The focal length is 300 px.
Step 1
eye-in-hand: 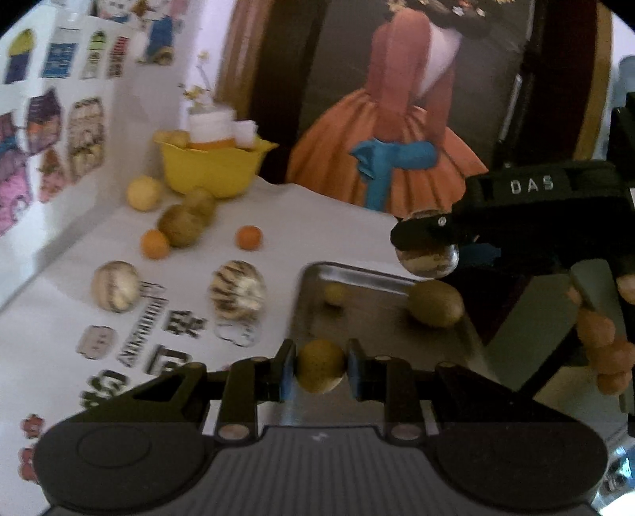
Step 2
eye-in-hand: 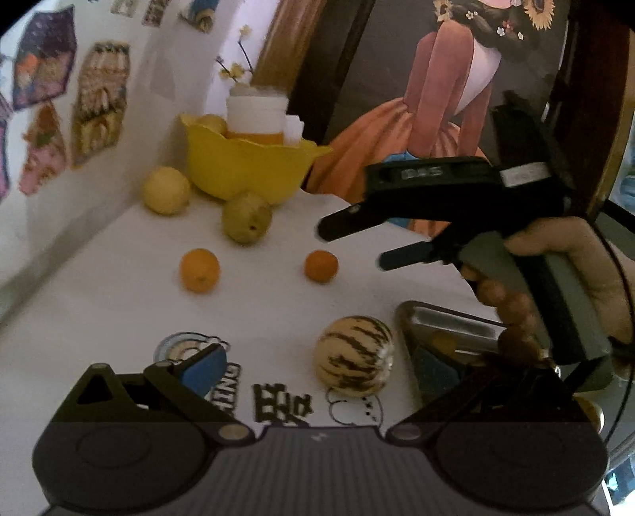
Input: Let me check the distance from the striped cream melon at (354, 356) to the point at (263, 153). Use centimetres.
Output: 25.1 centimetres.
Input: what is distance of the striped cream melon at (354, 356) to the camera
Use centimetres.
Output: 16.1 centimetres.
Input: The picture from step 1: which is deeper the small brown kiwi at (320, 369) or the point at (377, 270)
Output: The point at (377, 270).
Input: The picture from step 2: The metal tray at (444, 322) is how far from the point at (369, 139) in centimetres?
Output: 55.6 centimetres.
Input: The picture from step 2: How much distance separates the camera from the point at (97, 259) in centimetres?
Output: 20.1 centimetres.
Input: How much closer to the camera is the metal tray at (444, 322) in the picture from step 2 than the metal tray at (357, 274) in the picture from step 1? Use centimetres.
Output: 6.6 centimetres.
